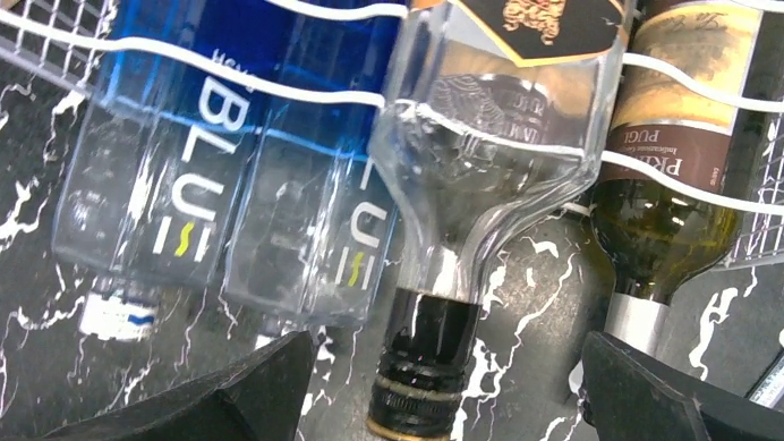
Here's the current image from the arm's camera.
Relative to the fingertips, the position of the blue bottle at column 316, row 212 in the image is higher.
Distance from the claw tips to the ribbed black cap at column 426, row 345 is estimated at 0.006 metres.
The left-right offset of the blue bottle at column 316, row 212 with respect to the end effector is 0.063 metres to the left.
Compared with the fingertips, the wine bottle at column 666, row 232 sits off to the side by 0.106 metres to the right.
